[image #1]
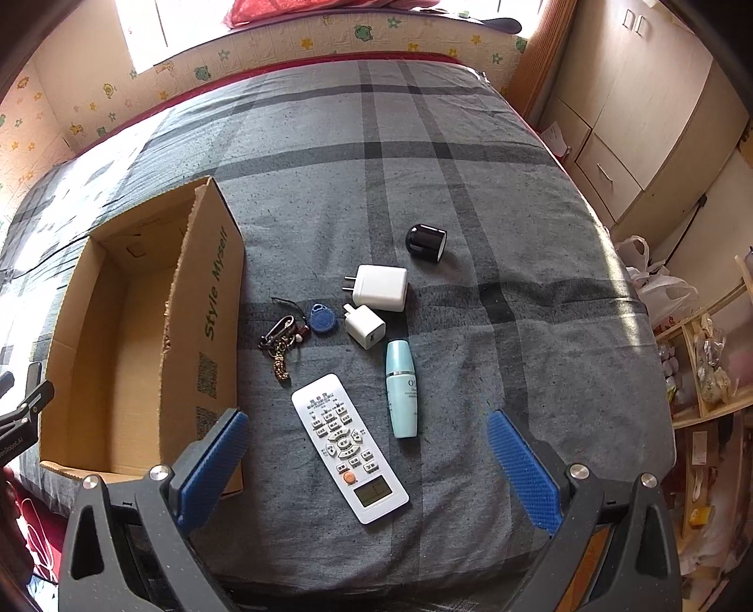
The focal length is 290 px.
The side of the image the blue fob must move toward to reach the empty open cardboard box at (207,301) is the left.
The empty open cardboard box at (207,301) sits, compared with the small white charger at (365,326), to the left in the photo.
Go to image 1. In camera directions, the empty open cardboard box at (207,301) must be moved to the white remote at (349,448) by 12.7 centimetres right, 12.4 centimetres down and 0.2 centimetres forward.
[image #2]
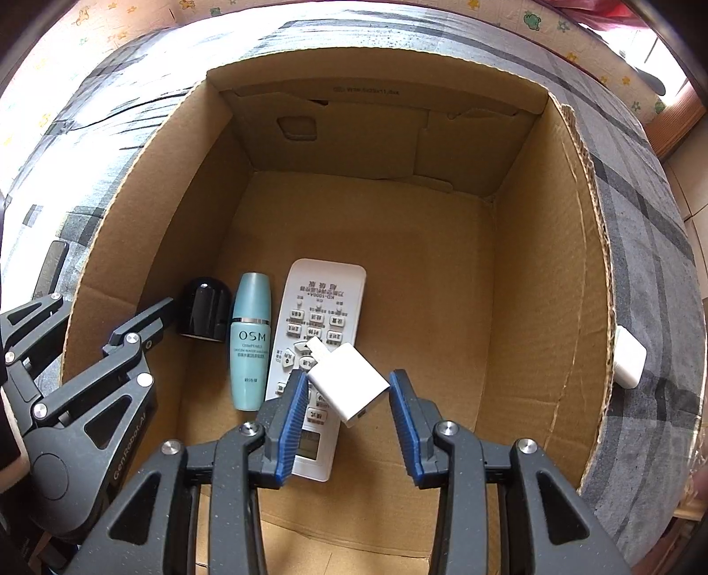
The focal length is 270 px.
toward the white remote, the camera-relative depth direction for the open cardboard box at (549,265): farther
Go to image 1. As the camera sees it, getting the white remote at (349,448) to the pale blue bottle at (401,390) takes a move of 4.4 centimetres right, 4.8 centimetres up and 1.4 centimetres forward.
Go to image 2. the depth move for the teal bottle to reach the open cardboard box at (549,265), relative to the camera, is closer
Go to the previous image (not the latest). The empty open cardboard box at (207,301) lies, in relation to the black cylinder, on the left side of it in the image.
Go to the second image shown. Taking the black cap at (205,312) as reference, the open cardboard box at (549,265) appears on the right side in the photo.
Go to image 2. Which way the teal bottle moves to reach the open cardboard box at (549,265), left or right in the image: right.
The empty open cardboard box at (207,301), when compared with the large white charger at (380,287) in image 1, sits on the left.
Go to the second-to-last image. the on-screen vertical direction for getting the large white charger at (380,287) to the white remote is down
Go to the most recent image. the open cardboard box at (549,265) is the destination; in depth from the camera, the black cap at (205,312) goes closer
